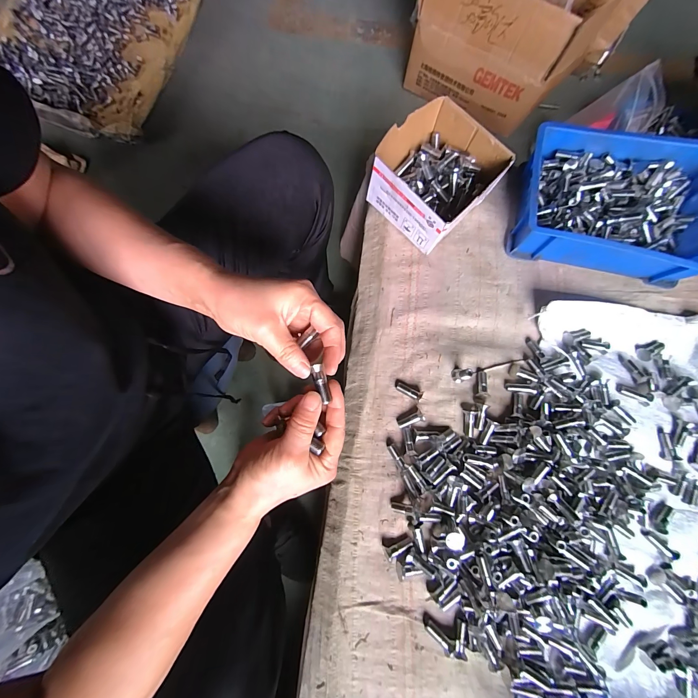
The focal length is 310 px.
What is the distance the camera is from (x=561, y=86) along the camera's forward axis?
1.04 m

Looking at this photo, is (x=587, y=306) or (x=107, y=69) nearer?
(x=587, y=306)

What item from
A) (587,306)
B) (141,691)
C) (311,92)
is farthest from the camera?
(311,92)

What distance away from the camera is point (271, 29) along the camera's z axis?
0.94 m

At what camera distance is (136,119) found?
82.8 cm

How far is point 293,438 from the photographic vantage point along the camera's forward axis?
0.24m

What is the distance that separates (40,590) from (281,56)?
137.2 cm

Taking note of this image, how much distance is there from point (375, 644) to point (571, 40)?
1.17 m

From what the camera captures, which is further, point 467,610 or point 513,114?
point 513,114

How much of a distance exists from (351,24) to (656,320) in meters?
1.24

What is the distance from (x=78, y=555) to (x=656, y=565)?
0.66 m

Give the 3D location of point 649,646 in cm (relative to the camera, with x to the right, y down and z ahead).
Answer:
(35.8, 35.5, 36.9)

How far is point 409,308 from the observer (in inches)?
17.44

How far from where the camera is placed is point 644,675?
0.37m

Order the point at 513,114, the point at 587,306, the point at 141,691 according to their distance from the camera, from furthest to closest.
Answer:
the point at 513,114 > the point at 587,306 > the point at 141,691

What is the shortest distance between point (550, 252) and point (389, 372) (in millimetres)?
293

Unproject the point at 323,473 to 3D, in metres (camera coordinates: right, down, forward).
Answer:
(-0.021, 0.104, 0.257)

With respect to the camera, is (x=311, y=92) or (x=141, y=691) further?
(x=311, y=92)

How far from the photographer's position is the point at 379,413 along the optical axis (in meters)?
0.41

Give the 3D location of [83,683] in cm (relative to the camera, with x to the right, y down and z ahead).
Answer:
(-17.4, 21.9, 20.2)

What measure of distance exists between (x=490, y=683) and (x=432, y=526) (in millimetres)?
180

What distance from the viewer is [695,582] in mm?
387

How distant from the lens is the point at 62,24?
0.90 meters
